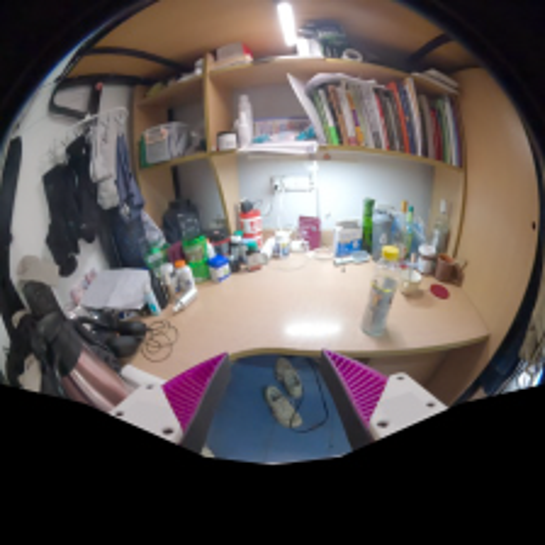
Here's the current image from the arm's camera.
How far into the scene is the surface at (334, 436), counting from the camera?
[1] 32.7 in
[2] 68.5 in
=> 1
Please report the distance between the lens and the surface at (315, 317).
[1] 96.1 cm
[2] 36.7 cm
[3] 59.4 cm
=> 3
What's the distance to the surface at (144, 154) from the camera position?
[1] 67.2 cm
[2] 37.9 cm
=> 1
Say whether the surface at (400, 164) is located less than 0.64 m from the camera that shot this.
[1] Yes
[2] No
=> 2
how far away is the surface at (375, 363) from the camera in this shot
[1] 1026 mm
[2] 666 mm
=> 2
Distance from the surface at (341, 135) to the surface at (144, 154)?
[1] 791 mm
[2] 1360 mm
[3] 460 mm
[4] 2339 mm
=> 1
